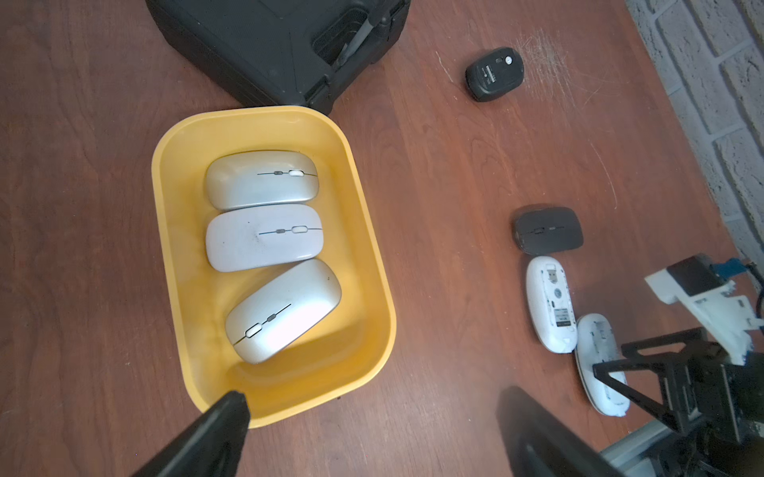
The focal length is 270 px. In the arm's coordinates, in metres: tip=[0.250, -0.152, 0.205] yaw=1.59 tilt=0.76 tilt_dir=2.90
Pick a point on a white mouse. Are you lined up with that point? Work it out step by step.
White mouse: at (264, 235)
Going straight down, the gripper lands at: (331, 348)
Offset right in the image ≈ -0.071 m
Offset up in the image ≈ 0.100 m
Image right, in the arm's axes = (cos(yaw), sin(yaw)) = (cos(1.59), sin(1.59)) = (-0.019, 1.000)
Image up, in the arm's axes = (-sin(yaw), cos(yaw)) = (-1.000, -0.019)
Move = offset right · image right + offset up · image up = -0.071 · (-0.019, 1.000) + 0.100 · (-1.000, -0.019) = (-0.099, -0.073) m
Goal = tip + move = (0.250, -0.152) + (-0.099, -0.073) = (0.151, -0.225) m
Length of the move = √((-0.099)² + (-0.073)²) = 0.123 m
Lined up (within 0.02 m)? 0.123 ≥ 0.02, so no
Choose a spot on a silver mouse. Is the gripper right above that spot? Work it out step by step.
Silver mouse: at (282, 310)
Going straight down, the gripper lands at: (331, 348)
Offset right in the image ≈ -0.048 m
Offset up in the image ≈ 0.034 m
Image right, in the arm's axes = (cos(yaw), sin(yaw)) = (cos(1.59), sin(1.59)) = (-0.019, 1.000)
Image up, in the arm's axes = (-sin(yaw), cos(yaw)) = (-1.000, -0.019)
Move = offset right · image right + offset up · image up = -0.048 · (-0.019, 1.000) + 0.034 · (-1.000, -0.019) = (-0.033, -0.049) m
Goal = tip + move = (0.250, -0.152) + (-0.033, -0.049) = (0.217, -0.201) m
Length of the move = √((-0.033)² + (-0.049)²) = 0.059 m
Lined up (within 0.02 m)? 0.059 ≥ 0.02, so no
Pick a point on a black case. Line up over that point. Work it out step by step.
Black case: at (266, 47)
Going straight down, the gripper lands at: (331, 348)
Offset right in the image ≈ -0.081 m
Offset up in the image ≈ 0.274 m
Image right, in the arm's axes = (cos(yaw), sin(yaw)) = (cos(1.59), sin(1.59)) = (-0.019, 1.000)
Image up, in the arm's axes = (-sin(yaw), cos(yaw)) = (-1.000, -0.019)
Move = offset right · image right + offset up · image up = -0.081 · (-0.019, 1.000) + 0.274 · (-1.000, -0.019) = (-0.272, -0.086) m
Goal = tip + move = (0.250, -0.152) + (-0.272, -0.086) = (-0.022, -0.238) m
Length of the move = √((-0.272)² + (-0.086)²) = 0.285 m
Lined up already (within 0.02 m)? 0.285 ≥ 0.02, so no
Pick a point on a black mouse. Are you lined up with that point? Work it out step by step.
Black mouse: at (547, 229)
Going straight down, the gripper lands at: (331, 348)
Offset right in the image ≈ 0.287 m
Offset up in the image ≈ 0.140 m
Image right, in the arm's axes = (cos(yaw), sin(yaw)) = (cos(1.59), sin(1.59)) = (-0.019, 1.000)
Image up, in the arm's axes = (-sin(yaw), cos(yaw)) = (-1.000, -0.019)
Move = offset right · image right + offset up · image up = 0.287 · (-0.019, 1.000) + 0.140 · (-1.000, -0.019) = (-0.145, 0.284) m
Goal = tip + move = (0.250, -0.152) + (-0.145, 0.284) = (0.105, 0.132) m
Length of the move = √((-0.145)² + 0.284²) = 0.319 m
Lined up (within 0.02 m)? 0.319 ≥ 0.02, so no
